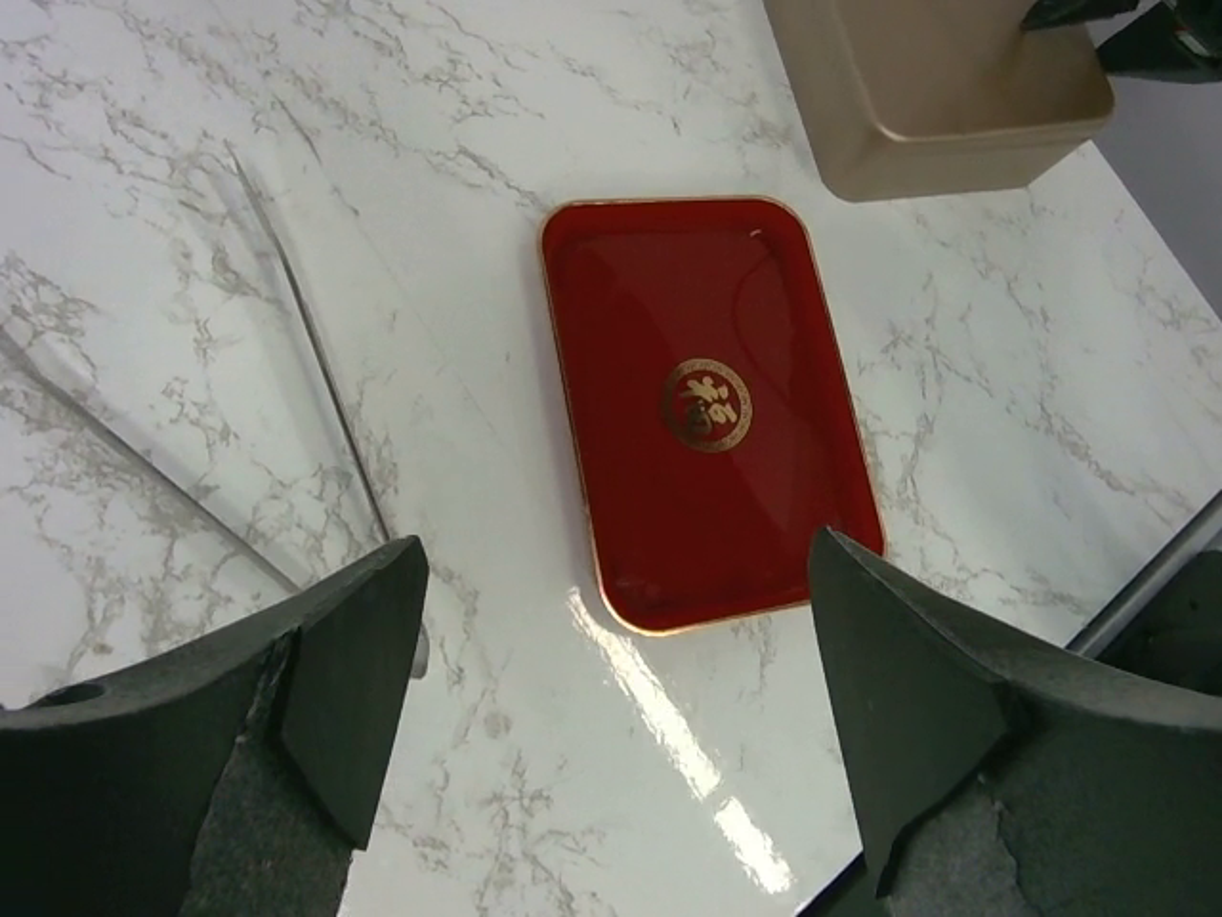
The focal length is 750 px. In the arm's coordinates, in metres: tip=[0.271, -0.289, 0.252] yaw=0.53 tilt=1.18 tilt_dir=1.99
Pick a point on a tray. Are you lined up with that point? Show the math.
Tray: pixel (659, 287)
Where the gripper would land if lowered vertically: (498, 633)
Offset right in the image ≈ 0.084 m
Offset up in the image ≈ 0.198 m
Image right, in the arm's axes = (cos(yaw), sin(yaw)) = (cos(0.53), sin(0.53)) = (0.863, 0.506)
Image up, in the arm's axes = (-sin(yaw), cos(yaw)) = (-0.506, 0.863)
Move = offset right × image right + offset up × image up = 0.084 × (0.863, 0.506) + 0.198 × (-0.506, 0.863) = (-0.028, 0.213) m
Goal = tip + move = (0.271, -0.289) + (-0.028, 0.213) = (0.243, -0.076) m
Length of the move = √((-0.028)² + 0.213²) = 0.215 m
Lined up (within 0.02 m)? 0.215 ≥ 0.02, so no
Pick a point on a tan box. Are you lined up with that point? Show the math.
Tan box: pixel (936, 77)
Where the gripper would land if lowered vertically: (498, 633)
Offset right in the image ≈ 0.235 m
Offset up in the image ≈ 0.318 m
Image right, in the arm's axes = (cos(yaw), sin(yaw)) = (cos(0.53), sin(0.53)) = (0.863, 0.506)
Image up, in the arm's axes = (-sin(yaw), cos(yaw)) = (-0.506, 0.863)
Move = offset right × image right + offset up × image up = 0.235 × (0.863, 0.506) + 0.318 × (-0.506, 0.863) = (0.042, 0.393) m
Goal = tip + move = (0.271, -0.289) + (0.042, 0.393) = (0.313, 0.104) m
Length of the move = √(0.042² + 0.393²) = 0.395 m
Lined up (within 0.02 m)? 0.395 ≥ 0.02, so no
